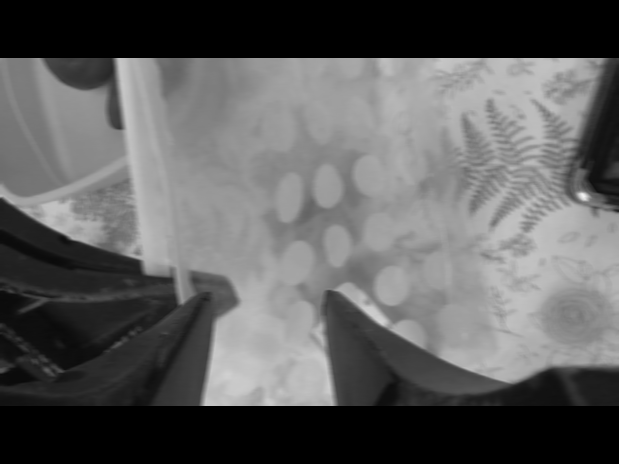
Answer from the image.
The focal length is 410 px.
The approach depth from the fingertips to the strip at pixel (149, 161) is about 2.1 inches.
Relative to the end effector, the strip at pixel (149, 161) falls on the left.
